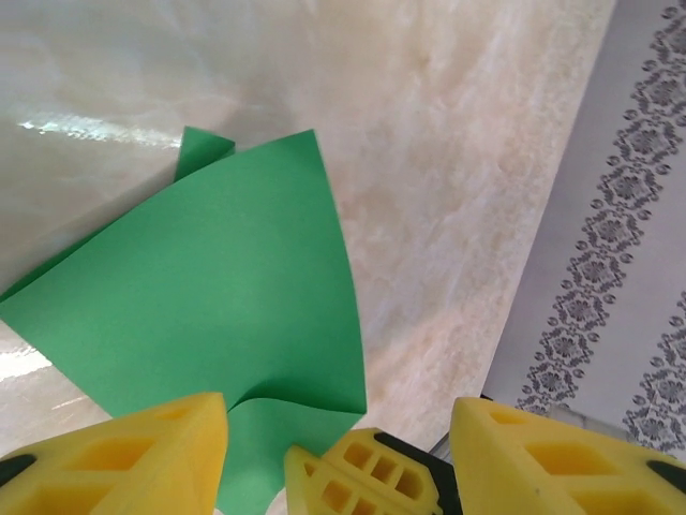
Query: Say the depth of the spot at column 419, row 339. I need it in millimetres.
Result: about 333 mm
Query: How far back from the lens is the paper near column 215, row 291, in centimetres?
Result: about 14.6 cm
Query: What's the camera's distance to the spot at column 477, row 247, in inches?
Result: about 14.6 in
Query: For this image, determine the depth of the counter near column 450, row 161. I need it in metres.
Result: about 0.267 m
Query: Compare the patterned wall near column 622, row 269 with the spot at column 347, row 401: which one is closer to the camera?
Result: the spot at column 347, row 401
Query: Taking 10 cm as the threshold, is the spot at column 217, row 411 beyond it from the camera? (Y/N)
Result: N
